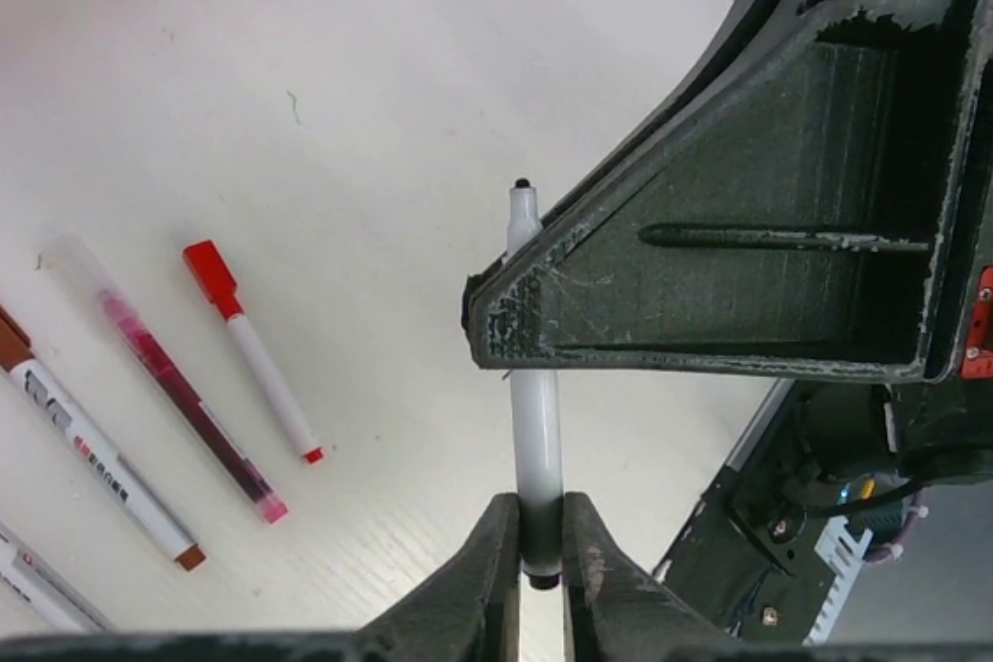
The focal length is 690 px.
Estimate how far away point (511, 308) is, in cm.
12.0
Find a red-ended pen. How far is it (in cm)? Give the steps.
Location: (69, 259)
Endpoints: (54, 243), (286, 511)
Apparent size = sqrt((286 - 54)**2 + (511 - 243)**2) = 354 px
Physical size ~ 14.2 cm
Distance = focal length * physical size / apparent size = 690 * 14.2 / 354 = 27.7 cm
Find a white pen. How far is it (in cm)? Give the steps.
Location: (210, 270)
Endpoints: (195, 245), (319, 459)
Apparent size = sqrt((319 - 195)**2 + (459 - 245)**2) = 247 px
Physical size ~ 10.5 cm
Distance = focal length * physical size / apparent size = 690 * 10.5 / 247 = 29.3 cm
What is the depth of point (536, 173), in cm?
40.3
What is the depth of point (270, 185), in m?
0.323
